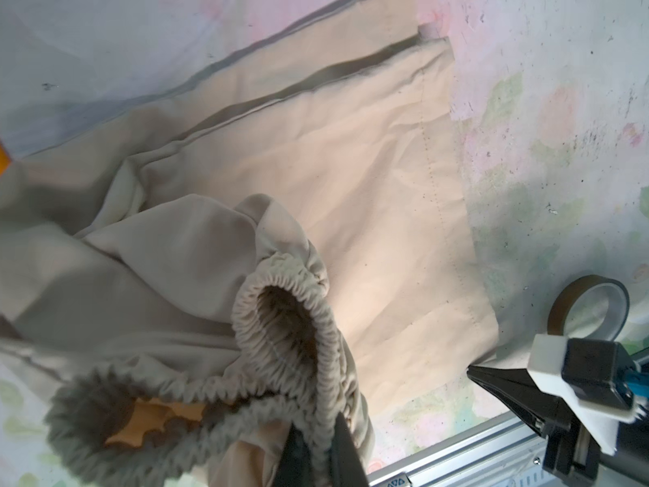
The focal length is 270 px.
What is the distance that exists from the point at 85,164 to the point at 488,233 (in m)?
0.357

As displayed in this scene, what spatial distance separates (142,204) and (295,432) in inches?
7.74

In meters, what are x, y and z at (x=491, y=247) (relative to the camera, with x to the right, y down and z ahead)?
(0.176, 0.006, 0.294)

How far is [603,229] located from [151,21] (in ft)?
1.535

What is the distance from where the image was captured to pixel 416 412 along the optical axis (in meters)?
0.318

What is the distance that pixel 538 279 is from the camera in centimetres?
31.5

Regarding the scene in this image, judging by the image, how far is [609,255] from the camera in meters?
0.327

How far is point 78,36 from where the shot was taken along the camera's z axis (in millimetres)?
188

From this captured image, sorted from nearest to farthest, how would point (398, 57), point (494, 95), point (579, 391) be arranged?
point (579, 391), point (398, 57), point (494, 95)

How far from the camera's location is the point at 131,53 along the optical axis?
0.642 ft

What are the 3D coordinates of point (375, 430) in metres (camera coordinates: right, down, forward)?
(0.060, 0.206, 0.310)

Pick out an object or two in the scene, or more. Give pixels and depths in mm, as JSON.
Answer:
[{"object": "brown tape roll", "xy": [589, 311], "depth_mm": 323}]

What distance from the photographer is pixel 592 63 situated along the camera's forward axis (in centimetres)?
27.4

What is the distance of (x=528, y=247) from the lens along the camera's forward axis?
0.995ft

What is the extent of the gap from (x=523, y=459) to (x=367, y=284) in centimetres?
34.6

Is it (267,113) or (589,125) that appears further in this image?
(589,125)

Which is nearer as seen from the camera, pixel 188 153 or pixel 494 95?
pixel 188 153

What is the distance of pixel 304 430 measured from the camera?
0.257 ft
